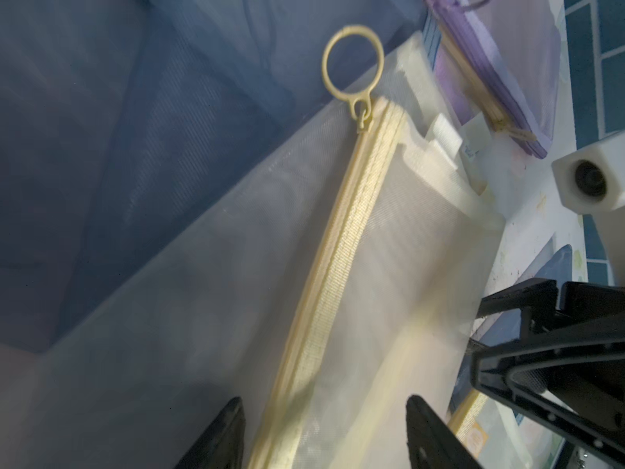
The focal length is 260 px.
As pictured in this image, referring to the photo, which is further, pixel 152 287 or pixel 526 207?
pixel 526 207

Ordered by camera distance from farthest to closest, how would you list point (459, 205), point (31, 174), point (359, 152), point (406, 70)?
point (459, 205)
point (406, 70)
point (359, 152)
point (31, 174)

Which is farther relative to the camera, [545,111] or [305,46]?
[545,111]

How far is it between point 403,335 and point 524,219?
20.0 centimetres

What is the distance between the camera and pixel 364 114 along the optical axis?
0.114m

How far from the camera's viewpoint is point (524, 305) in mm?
153

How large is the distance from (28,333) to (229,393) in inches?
2.65

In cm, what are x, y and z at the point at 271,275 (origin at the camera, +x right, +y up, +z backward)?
(-1.8, -1.7, -11.7)

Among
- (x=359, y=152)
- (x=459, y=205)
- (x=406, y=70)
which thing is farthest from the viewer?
(x=459, y=205)

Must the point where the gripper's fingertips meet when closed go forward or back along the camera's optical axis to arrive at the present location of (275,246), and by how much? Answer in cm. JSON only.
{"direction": "forward", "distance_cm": 2.4}

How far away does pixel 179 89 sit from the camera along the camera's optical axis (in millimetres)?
98

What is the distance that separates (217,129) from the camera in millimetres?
104

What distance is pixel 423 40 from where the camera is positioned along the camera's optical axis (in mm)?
152

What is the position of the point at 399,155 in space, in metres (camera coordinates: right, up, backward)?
(0.044, 0.037, -0.131)

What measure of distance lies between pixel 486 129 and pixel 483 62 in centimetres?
5.0

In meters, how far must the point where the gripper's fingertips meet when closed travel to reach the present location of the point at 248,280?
0.053

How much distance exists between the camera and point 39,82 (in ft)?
0.269

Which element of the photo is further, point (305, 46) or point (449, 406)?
point (449, 406)

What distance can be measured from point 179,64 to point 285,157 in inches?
1.83

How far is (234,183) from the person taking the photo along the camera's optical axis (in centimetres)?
10.8

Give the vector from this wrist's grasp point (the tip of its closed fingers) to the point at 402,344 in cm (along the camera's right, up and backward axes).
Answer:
(4.6, -0.4, -5.2)

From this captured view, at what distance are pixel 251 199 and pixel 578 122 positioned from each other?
0.506 meters

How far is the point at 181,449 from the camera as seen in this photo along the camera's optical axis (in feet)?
0.333

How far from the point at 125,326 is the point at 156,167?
52mm

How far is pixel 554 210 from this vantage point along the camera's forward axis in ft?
0.938

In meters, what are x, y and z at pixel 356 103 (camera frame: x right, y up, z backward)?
(0.020, 0.054, -0.120)

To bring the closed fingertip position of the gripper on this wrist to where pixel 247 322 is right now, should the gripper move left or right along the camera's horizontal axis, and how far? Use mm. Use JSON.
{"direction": "left", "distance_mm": 33}
